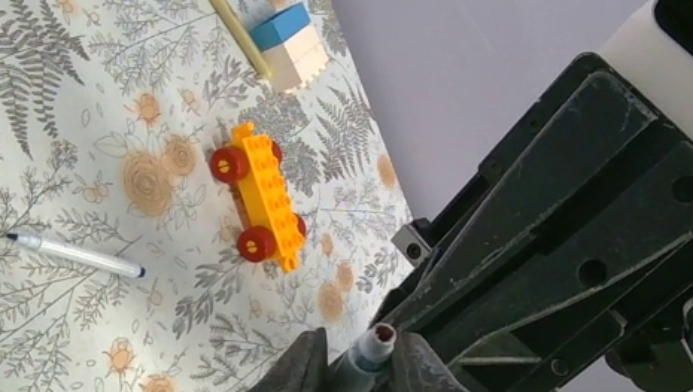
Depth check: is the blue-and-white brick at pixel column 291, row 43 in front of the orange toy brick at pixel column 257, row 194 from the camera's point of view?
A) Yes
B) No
B

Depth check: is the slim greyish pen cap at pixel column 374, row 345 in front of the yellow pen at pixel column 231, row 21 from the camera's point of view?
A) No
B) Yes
B

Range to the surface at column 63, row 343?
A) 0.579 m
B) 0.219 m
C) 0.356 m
C

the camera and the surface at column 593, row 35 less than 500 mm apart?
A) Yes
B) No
B

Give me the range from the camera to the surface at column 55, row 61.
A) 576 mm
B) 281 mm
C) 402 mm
C

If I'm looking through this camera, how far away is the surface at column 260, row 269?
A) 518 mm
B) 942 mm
A

